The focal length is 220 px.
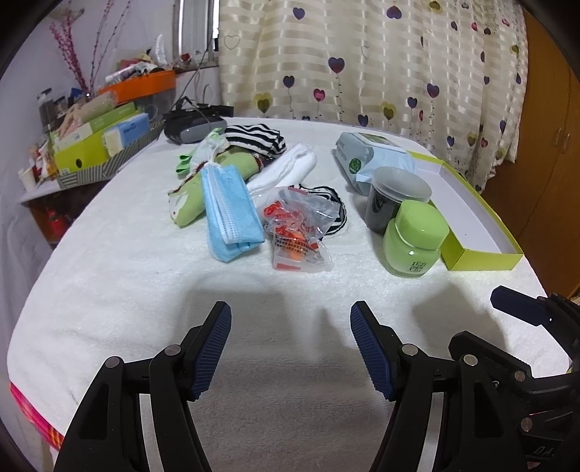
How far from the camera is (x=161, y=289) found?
17.0 cm

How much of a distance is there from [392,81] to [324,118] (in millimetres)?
311

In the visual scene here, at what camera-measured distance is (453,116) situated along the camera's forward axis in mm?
637

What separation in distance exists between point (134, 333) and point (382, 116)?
0.937 meters

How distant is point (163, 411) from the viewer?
44 mm

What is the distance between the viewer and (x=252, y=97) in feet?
1.994

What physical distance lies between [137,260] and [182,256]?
0.171 ft

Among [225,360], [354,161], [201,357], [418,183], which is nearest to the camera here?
[201,357]

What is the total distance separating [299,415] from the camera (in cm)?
11.0

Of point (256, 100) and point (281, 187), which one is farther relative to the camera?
point (256, 100)

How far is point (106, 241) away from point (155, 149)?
0.314 meters

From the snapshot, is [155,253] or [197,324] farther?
[155,253]

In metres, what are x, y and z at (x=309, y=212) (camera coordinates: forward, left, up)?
(0.190, -0.017, 0.030)

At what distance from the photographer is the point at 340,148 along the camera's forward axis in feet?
1.128

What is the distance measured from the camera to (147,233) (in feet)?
0.714

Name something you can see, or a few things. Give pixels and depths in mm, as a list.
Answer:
- green cloth [192,203]: 212 mm
- crinkly plastic packet [297,232]: 184 mm
- white cloth [290,166]: 221 mm
- blue face masks [232,214]: 166 mm
- wipes pack [366,159]: 272 mm

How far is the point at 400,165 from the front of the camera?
256mm

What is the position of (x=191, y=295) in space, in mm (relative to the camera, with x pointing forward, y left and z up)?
(169, 81, -40)
